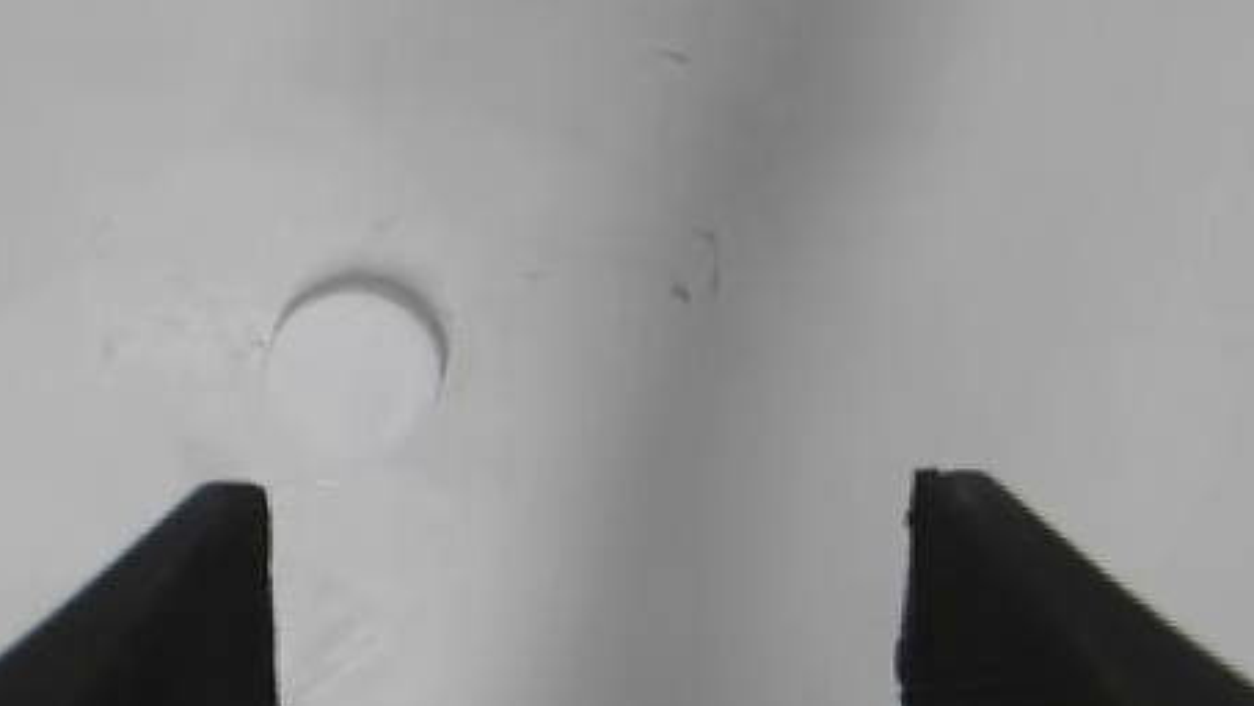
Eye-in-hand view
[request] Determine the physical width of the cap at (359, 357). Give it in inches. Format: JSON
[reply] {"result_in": 1.7}
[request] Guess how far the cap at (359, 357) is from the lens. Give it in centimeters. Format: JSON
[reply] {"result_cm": 30.7}
